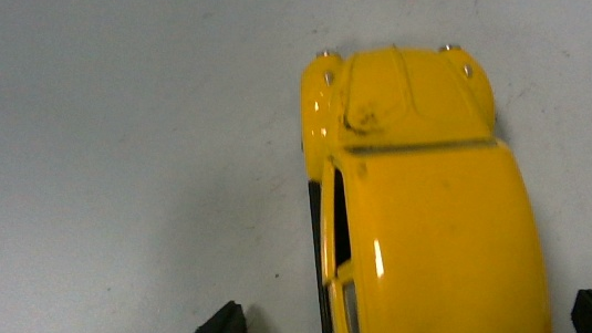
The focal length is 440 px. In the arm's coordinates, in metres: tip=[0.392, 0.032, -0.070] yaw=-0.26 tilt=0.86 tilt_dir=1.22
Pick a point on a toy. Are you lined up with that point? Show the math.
Toy: at (426, 269)
Going straight down, the gripper lands at: (389, 306)
Gap right in the picture ≈ 0.000 m
Gap up in the picture ≈ 0.003 m
Picture right, in the arm's axes = (cos(yaw), sin(yaw)) = (cos(-0.26), sin(-0.26)) = (0.966, -0.257)
Picture up, in the arm's axes = (-sin(yaw), cos(yaw)) = (0.257, 0.966)
Move = gap right · picture right + gap up · picture up = 0.000 · (0.966, -0.257) + 0.003 · (0.257, 0.966) = (0.001, 0.003) m
Target = tip + move = (0.392, 0.032) + (0.001, 0.003) = (0.393, 0.035) m
Length of the move = √(0.001² + 0.003²) = 0.003 m
Lined up (within 0.02 m)? 0.003 < 0.02, so yes
